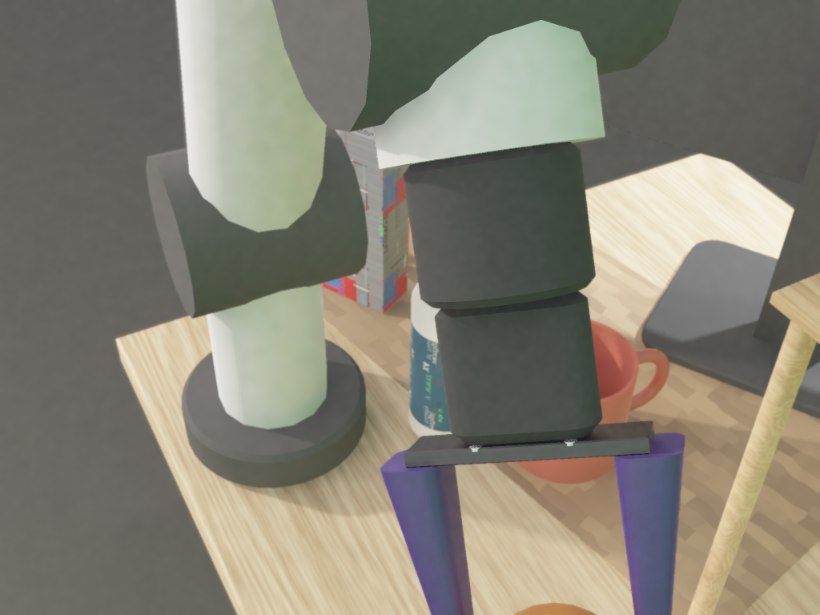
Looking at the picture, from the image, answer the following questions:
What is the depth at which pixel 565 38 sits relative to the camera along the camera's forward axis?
330mm

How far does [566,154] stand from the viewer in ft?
1.12

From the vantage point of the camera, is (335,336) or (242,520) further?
(335,336)

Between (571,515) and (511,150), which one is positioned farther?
(571,515)

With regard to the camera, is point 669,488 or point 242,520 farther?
point 242,520

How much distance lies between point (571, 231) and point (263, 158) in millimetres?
259

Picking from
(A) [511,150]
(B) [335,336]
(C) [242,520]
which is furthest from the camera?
(B) [335,336]

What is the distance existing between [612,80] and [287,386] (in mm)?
350

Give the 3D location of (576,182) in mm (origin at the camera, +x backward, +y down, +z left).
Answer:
(-346, -42, -56)

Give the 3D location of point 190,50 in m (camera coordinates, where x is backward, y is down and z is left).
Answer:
(-0.514, -0.128, 0.109)

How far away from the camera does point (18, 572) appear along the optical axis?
59.75 inches

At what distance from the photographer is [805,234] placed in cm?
77.0

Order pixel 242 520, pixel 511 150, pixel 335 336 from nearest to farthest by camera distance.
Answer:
pixel 511 150 → pixel 242 520 → pixel 335 336

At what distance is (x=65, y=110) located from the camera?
8.147 feet

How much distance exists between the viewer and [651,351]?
0.74 metres

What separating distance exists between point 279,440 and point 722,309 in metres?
0.40

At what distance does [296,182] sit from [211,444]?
22.9cm

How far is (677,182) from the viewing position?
1.03 metres

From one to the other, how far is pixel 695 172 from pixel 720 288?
7.71 inches

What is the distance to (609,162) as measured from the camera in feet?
7.71

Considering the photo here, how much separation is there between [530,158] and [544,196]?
0.044 ft

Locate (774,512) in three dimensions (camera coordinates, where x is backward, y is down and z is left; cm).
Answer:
(-72.7, 14.4, -25.6)

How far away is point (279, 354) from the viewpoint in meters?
0.69
